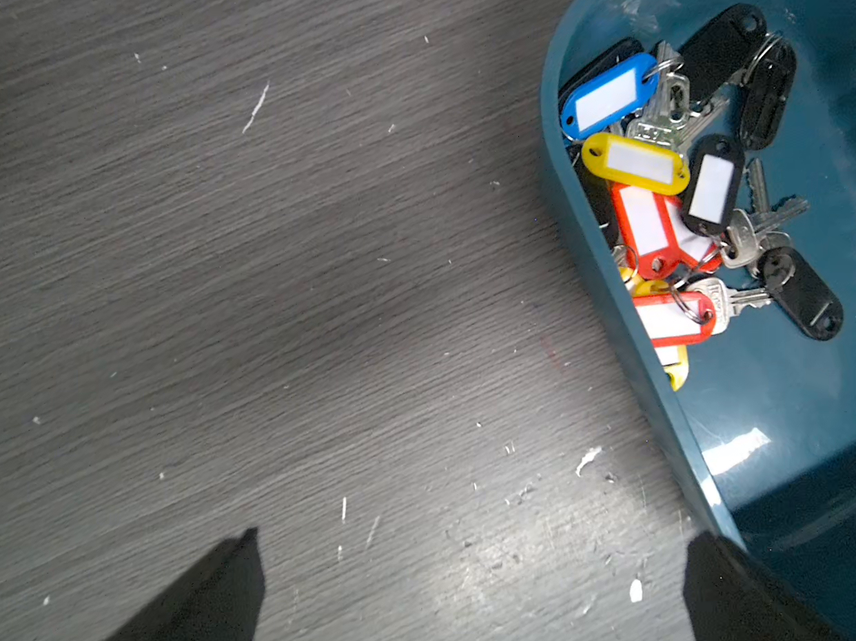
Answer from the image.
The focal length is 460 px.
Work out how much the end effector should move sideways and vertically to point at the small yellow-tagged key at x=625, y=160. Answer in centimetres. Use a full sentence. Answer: The alignment correction needed for the small yellow-tagged key at x=625, y=160 in the gripper frame is 7.1 cm right and 5.1 cm up.
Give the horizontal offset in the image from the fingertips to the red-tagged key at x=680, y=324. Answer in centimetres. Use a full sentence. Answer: The lateral shift required before the jaws line up with the red-tagged key at x=680, y=324 is 9.7 cm right.
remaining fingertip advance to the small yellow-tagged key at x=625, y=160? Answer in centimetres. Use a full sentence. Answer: Projected onto the approach axis, the distance from the fingertips to the small yellow-tagged key at x=625, y=160 comes to 14.3 cm.
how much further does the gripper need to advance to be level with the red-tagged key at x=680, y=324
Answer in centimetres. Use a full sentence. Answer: Depth-wise, along the approach, the red-tagged key at x=680, y=324 lies in front of the fingers by 11.8 cm.
